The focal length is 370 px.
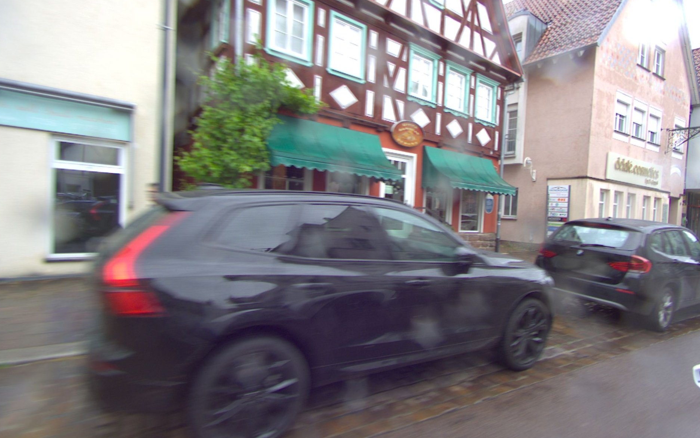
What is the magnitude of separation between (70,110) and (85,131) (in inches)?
13.8

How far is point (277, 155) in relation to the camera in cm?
661

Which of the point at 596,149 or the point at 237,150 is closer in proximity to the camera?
the point at 237,150

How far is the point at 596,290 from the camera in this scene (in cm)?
533

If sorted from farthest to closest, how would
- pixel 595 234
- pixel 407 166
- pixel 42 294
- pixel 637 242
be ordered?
pixel 407 166
pixel 42 294
pixel 595 234
pixel 637 242

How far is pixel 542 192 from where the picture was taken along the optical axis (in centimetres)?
1468

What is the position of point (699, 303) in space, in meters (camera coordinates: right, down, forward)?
(6.65, 1.54, 6.88)

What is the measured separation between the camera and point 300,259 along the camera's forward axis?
2525 mm

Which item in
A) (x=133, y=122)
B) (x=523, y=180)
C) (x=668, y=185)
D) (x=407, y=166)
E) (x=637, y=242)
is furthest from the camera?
(x=668, y=185)

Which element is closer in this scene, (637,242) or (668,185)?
(637,242)

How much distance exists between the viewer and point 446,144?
10971 mm

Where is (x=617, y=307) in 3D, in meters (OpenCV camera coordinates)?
(3.73, 1.18, 5.06)

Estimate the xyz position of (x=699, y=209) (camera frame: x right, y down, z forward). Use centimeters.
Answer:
(2030, -55, 2101)

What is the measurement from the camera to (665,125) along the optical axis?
16973 mm

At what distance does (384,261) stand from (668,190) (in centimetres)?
2131

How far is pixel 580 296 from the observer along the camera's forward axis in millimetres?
5473

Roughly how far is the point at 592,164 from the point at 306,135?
11.7m

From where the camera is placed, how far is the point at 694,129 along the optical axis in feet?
52.2

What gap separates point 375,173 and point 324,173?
47.8 inches

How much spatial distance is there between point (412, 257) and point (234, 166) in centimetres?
470

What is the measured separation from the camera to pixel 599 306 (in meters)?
6.00

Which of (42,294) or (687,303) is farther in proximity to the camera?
(687,303)

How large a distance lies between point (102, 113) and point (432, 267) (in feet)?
21.4
